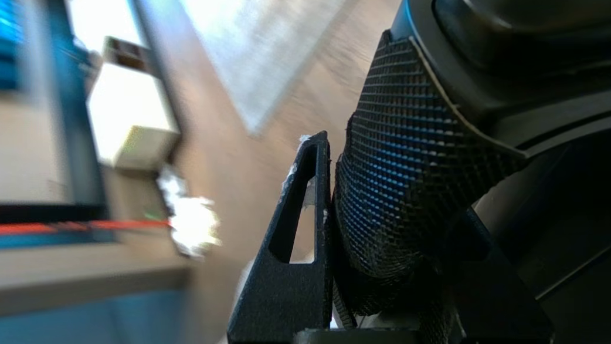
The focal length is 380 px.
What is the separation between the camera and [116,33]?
2.83 metres

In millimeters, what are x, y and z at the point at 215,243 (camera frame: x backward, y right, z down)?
(-2288, -530, 419)

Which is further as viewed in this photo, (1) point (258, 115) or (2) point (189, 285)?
(2) point (189, 285)

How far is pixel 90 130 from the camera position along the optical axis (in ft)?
8.80

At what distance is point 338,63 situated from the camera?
1717mm

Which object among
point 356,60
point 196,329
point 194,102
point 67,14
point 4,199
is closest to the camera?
point 356,60

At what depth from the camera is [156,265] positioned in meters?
2.35

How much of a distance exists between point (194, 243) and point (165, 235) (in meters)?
0.27

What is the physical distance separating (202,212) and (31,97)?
139.3 cm

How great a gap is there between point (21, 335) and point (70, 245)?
1.507 feet

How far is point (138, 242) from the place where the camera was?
2379 millimetres

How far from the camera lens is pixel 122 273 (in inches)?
85.24

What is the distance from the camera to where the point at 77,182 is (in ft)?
7.83

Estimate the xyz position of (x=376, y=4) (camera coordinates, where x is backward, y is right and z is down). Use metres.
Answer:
(-1.588, 0.304, -0.722)

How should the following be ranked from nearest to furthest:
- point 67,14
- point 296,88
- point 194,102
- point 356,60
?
1. point 356,60
2. point 296,88
3. point 194,102
4. point 67,14

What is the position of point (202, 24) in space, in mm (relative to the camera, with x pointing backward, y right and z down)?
(-2602, -702, -1012)

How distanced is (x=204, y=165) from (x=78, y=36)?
1647mm

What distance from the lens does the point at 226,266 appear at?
2209 mm

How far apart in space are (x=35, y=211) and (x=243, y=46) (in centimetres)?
145.9

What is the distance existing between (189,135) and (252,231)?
93.7 centimetres

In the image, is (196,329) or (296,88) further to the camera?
(196,329)

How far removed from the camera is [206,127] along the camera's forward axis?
2.47 m
